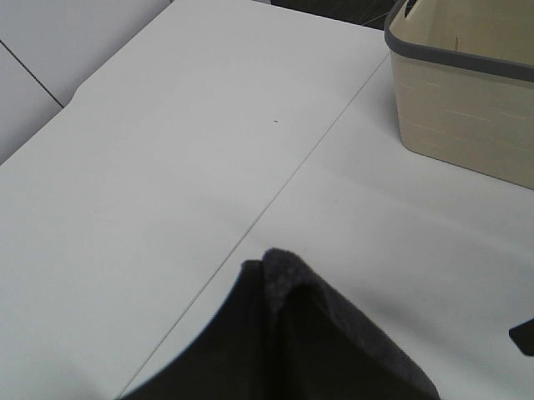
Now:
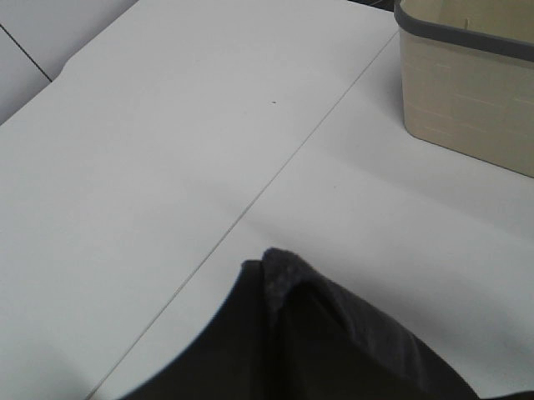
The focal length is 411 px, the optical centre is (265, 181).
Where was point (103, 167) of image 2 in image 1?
[113, 188]
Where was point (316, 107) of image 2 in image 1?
[316, 125]
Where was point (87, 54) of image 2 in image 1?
[96, 80]
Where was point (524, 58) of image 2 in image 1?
[507, 76]
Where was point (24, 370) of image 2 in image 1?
[41, 386]
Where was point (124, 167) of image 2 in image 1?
[134, 187]
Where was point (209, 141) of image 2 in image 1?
[215, 160]
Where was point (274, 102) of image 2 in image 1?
[275, 121]
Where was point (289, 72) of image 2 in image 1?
[289, 92]
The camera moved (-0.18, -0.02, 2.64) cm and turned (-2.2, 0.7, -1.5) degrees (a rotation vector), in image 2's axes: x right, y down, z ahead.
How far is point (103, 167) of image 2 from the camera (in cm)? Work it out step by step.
In image 1: (113, 188)
Lens distortion: small
With the camera's turn undone = (113, 188) rotated by (2.2, -0.7, 1.5) degrees = (107, 168)
Shift in x = 107 − 103 = 4 px, too small to triangulate
Estimated depth ≈ 70.2 cm
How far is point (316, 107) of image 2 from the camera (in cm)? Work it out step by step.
In image 1: (316, 125)
Lens distortion: small
With the camera's turn undone = (316, 125) rotated by (2.2, -0.7, 1.5) degrees = (313, 110)
Shift in x = 313 − 316 = -3 px, too small to triangulate
Estimated depth ≈ 65.7 cm
